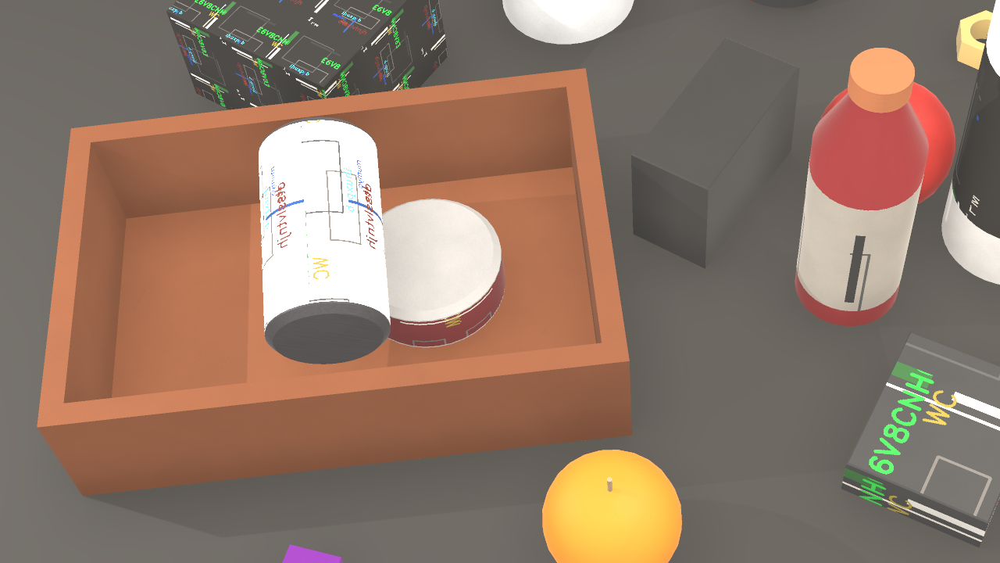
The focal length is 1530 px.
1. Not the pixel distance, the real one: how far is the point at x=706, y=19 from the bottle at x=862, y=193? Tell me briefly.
Roughly 27.4 cm in a straight line.
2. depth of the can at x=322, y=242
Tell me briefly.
I'd say 79.4 cm.
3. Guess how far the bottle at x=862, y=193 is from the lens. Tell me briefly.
It's about 75.7 cm away.
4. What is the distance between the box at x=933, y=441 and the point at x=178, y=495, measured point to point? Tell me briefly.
Just about 39.8 cm.
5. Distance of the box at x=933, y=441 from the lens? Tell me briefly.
It's roughly 77.5 cm from the lens.
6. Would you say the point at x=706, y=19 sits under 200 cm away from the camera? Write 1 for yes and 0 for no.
1
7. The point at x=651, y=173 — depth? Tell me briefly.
Estimated at 84.3 cm.
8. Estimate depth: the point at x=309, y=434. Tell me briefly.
The camera is 79.8 cm from the point at x=309, y=434.
